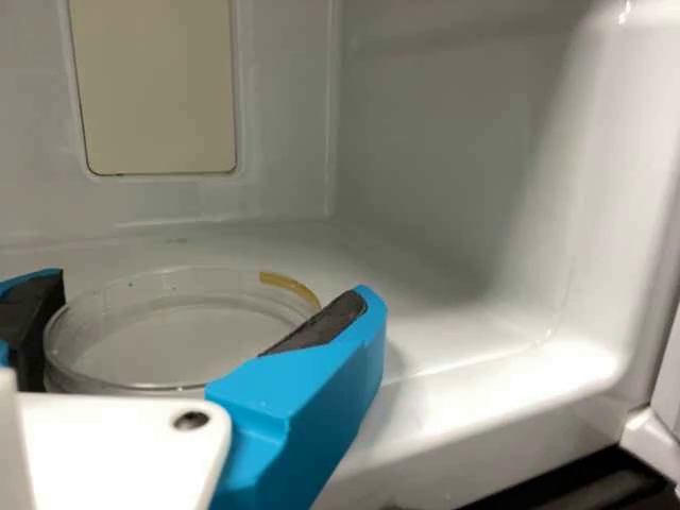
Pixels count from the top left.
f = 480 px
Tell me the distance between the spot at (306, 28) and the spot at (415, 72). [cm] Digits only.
10.6
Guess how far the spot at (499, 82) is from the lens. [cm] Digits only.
23.1
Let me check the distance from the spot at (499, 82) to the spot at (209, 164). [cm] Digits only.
21.7
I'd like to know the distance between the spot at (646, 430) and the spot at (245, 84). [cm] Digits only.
31.4
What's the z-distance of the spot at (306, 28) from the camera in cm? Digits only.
35.1
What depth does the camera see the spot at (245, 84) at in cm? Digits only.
35.0
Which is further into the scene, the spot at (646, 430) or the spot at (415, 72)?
spot at (415, 72)
